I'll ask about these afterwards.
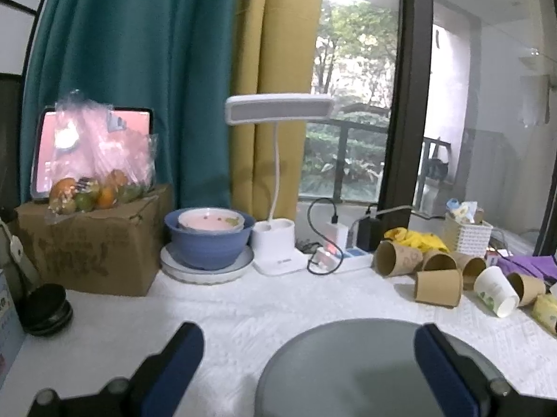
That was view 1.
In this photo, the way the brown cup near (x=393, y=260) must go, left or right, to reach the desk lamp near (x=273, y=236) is left.
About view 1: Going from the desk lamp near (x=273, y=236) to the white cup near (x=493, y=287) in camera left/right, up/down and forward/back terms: 40.3 centimeters to the right, 9.4 centimeters down and 10.4 centimeters back.
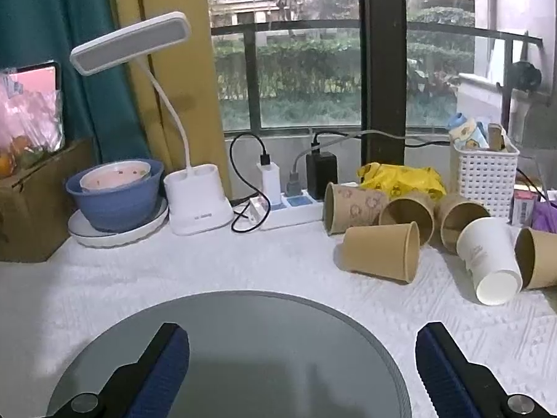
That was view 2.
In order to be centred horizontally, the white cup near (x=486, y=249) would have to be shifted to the left.
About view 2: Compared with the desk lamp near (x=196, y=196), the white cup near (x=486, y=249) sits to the right in the photo.
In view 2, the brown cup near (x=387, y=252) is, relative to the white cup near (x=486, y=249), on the left.
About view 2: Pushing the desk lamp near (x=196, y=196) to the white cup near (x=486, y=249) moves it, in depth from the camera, closer
